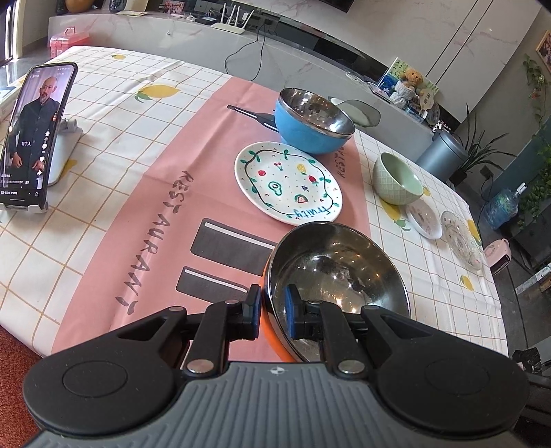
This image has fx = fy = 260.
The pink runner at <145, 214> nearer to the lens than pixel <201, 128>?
Yes
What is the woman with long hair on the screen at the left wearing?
The screen shows a bald man, in dark clothes.
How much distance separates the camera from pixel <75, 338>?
That's 5.4 inches.
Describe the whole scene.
A table is covered with a white grid-patterned cloth and a pink runner, and on it are steel-lined bowls with orange, blue and green outsides, along with a white plate with a colourful leafy pattern. A phone-like screen showing a bald man stands at the left, and small shell-like dishes, plants and other items line the far and right sides. A black gripper reaches in from the bottom.
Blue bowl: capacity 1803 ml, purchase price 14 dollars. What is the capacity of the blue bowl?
1803 ml
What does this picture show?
A table with a white grid-patterned cloth and a pink runner holds several metal-lined bowls and a patterned plate, with a black gripper in the foreground.
